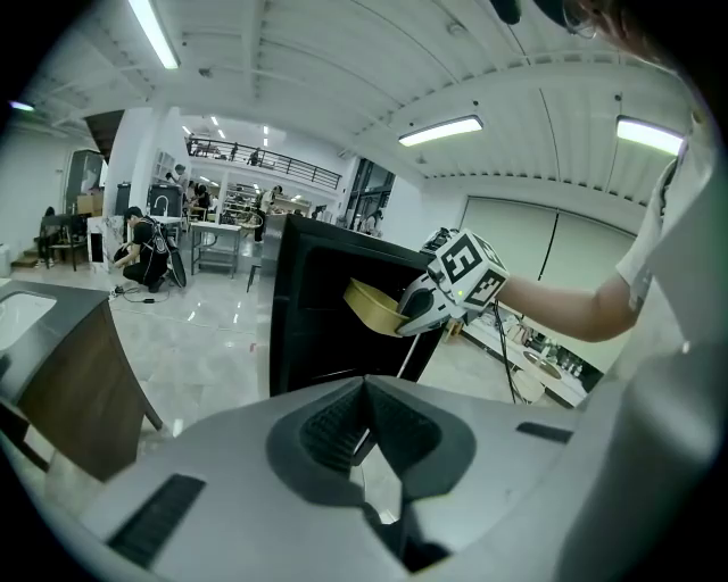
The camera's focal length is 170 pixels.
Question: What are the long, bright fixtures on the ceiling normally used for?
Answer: They are normally used to illuminate a room.

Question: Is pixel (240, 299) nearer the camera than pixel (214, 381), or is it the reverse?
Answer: pixel (214, 381)

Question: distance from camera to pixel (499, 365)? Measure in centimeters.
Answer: 211.2 cm

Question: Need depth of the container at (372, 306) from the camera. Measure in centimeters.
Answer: 28.8 cm

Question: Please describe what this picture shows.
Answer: A fisheye view of a large, bright indoor workspace shows a person using a hand-held gripper with black-and-white markers to hold a yellowish container by a dark, box-like object, while other people are occupied in the background.

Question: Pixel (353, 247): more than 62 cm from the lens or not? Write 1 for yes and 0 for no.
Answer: 0

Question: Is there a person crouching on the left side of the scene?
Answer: Yes, a person in dark clothing is crouching there.

